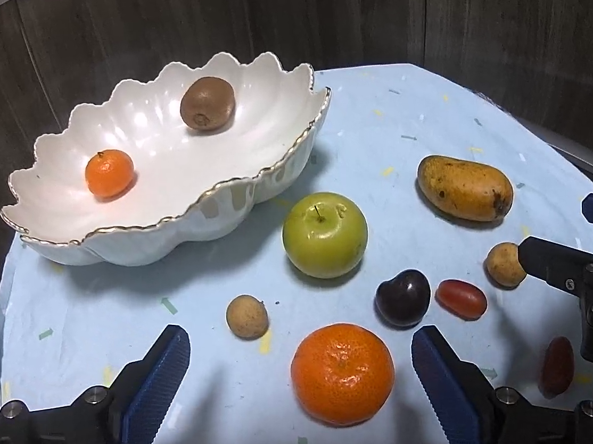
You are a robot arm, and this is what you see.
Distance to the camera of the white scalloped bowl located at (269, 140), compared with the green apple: farther.
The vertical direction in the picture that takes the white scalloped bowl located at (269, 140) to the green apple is down.
